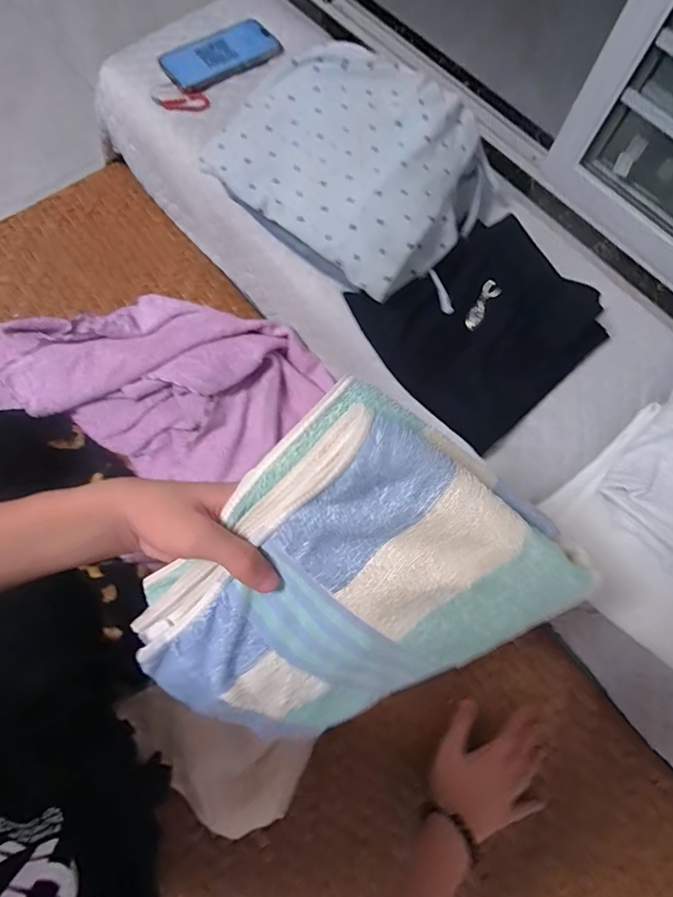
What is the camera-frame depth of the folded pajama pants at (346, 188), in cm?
51.2
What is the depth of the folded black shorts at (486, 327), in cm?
50.5
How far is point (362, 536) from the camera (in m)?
0.25
